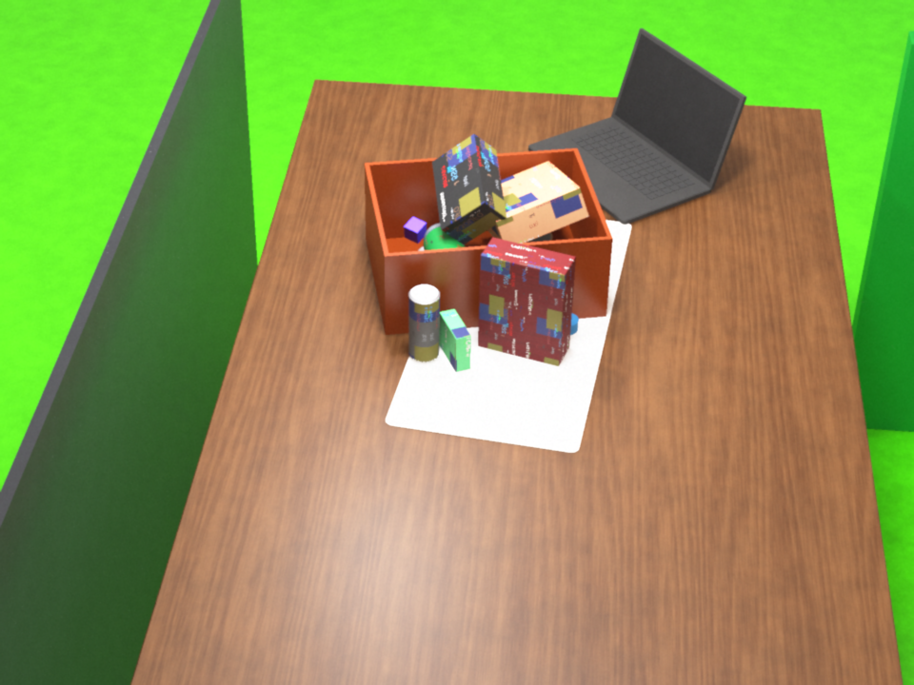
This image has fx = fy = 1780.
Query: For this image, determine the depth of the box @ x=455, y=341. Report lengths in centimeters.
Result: The camera sees the box @ x=455, y=341 at a depth of 303 cm.
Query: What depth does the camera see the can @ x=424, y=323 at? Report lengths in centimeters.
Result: Judging by eye, the can @ x=424, y=323 is 303 cm from the camera.
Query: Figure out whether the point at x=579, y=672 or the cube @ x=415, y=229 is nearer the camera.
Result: When the cube @ x=415, y=229 and the point at x=579, y=672 are compared by distance to the camera, the closer is the point at x=579, y=672.
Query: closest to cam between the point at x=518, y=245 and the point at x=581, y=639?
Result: In the comparison between the point at x=518, y=245 and the point at x=581, y=639, the closer to the camera is the point at x=581, y=639.
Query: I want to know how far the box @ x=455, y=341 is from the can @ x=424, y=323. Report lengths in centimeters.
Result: Measured in 3D, the distance from the box @ x=455, y=341 to the can @ x=424, y=323 is 6 cm.
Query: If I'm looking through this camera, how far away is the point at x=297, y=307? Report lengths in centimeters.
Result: The z-distance from the camera to the point at x=297, y=307 is 321 cm.
